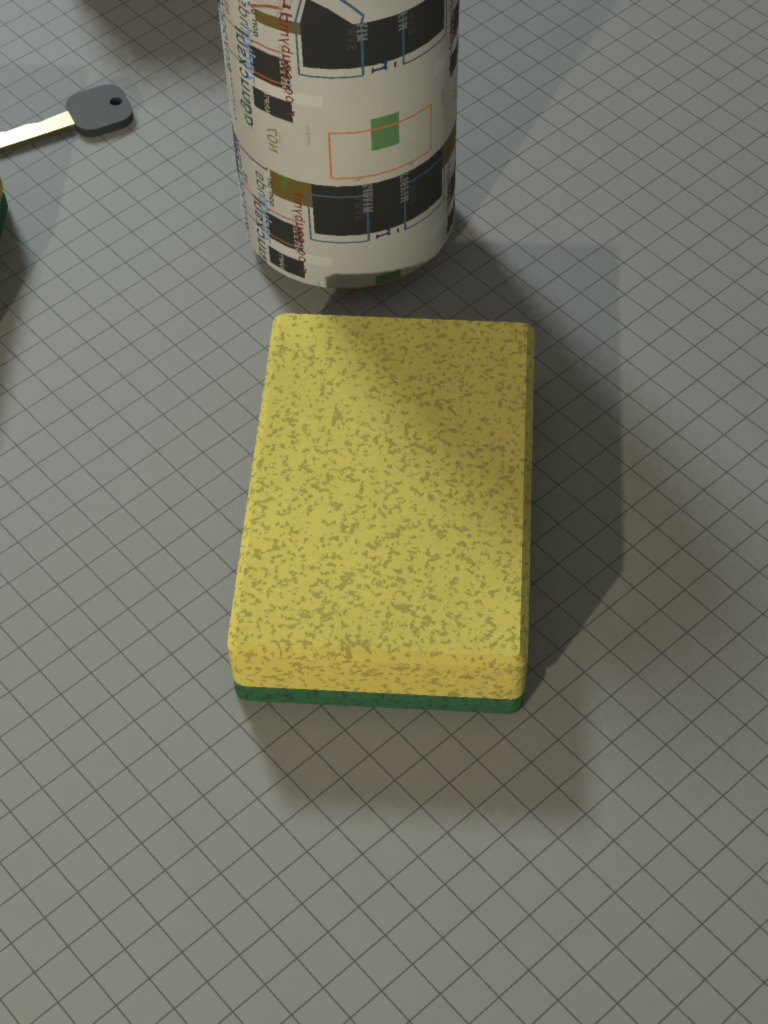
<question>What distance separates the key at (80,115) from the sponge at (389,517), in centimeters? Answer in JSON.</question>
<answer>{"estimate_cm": 20.0}</answer>
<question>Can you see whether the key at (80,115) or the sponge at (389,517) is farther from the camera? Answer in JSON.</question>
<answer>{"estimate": "key"}</answer>
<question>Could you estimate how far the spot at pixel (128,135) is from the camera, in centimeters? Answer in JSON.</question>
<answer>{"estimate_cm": 53.5}</answer>
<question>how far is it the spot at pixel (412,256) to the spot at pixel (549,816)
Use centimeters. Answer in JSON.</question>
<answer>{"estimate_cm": 17.2}</answer>
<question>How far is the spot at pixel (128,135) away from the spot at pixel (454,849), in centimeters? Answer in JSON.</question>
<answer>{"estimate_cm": 26.3}</answer>
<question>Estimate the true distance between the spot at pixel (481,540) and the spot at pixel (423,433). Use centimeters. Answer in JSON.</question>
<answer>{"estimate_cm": 3.6}</answer>
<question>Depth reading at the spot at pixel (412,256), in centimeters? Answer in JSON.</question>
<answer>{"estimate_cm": 48.4}</answer>
